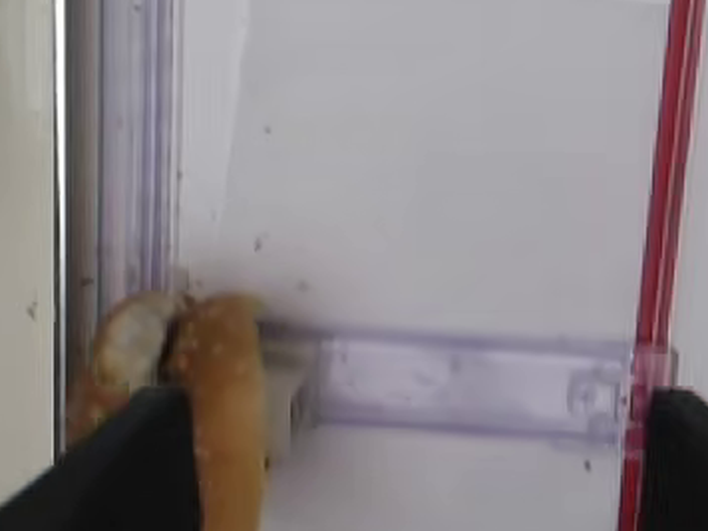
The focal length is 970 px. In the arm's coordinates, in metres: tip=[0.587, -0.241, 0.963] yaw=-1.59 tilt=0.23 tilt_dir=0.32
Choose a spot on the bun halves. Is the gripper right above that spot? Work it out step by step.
Bun halves: pixel (219, 428)
Spot straight below the gripper: (464, 204)
Error right in the picture ≈ -0.057 m
Error up in the picture ≈ -0.042 m
Picture right, in the arm's axes = (cos(yaw), sin(yaw)) = (cos(-1.59), sin(-1.59)) = (-0.019, -1.000)
Picture up, in the arm's axes = (-sin(yaw), cos(yaw)) = (1.000, -0.019)
Move = error right × picture right + error up × picture up = -0.057 × (-0.019, -1.000) + (-0.042) × (1.000, -0.019) = (-0.041, 0.058) m
New position = tip + move = (0.587, -0.241) + (-0.041, 0.058) = (0.546, -0.183) m
Length of the move = √((-0.041)² + 0.058²) = 0.071 m
Lined up (within 0.02 m)? 0.071 ≥ 0.02, so no
